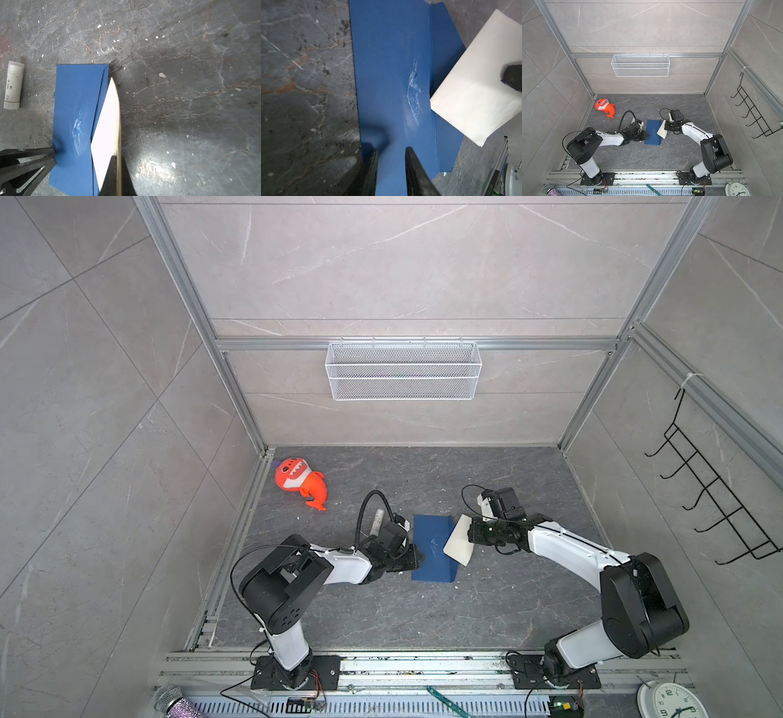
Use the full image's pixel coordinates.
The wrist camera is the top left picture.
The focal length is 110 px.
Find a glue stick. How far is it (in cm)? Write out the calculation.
Position in the image: (13, 85)
Edge pixels: (10, 109), (16, 62)
Apparent size = sqrt((16 - 10)^2 + (109 - 62)^2) = 47 px
Physical size: about 9.6 cm
Distance from the camera = focal length * physical size / apparent size = 110 * 9.6 / 47 = 22.5 cm
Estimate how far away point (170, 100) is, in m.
0.14
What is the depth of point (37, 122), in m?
0.23
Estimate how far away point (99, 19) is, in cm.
17.6
